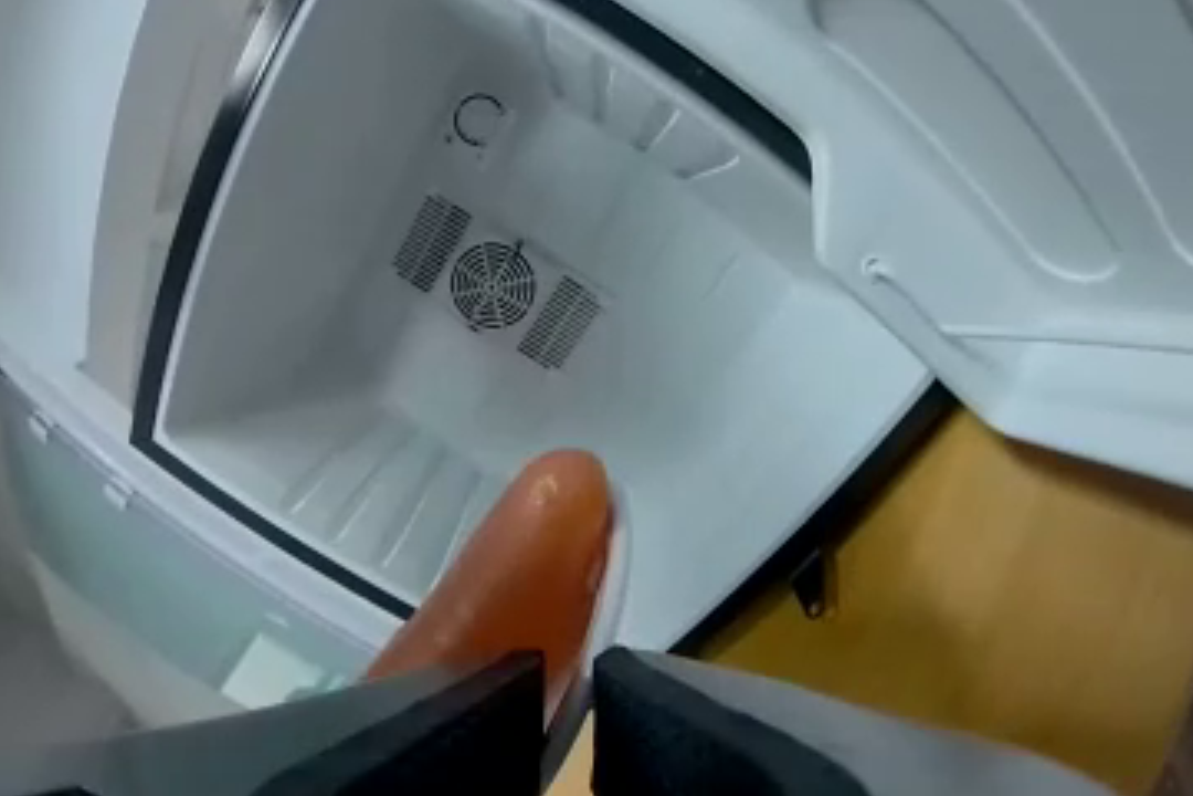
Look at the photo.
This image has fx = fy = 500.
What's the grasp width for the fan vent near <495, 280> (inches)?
3.1in
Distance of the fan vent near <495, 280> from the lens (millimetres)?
460mm
